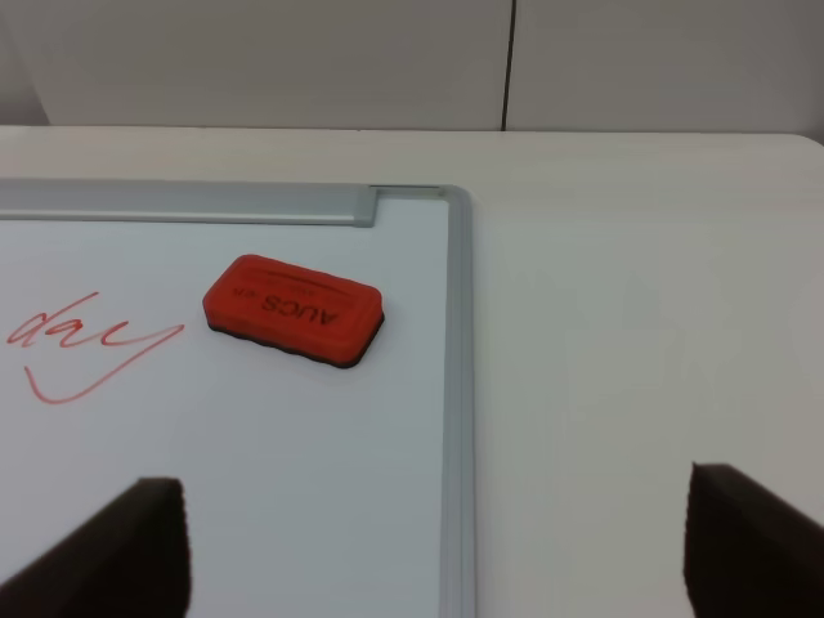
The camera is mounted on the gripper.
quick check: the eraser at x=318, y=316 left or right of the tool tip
left
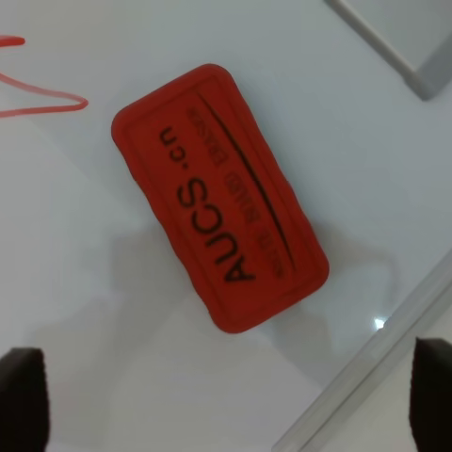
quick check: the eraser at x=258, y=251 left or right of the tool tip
right
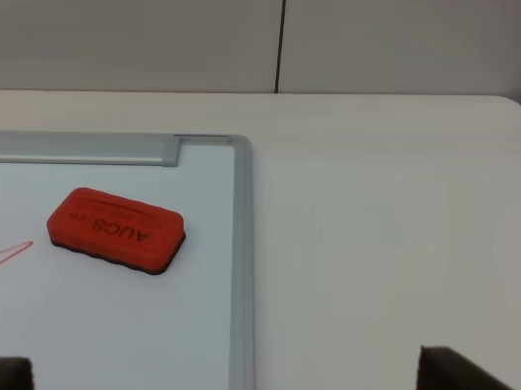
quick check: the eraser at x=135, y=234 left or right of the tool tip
left
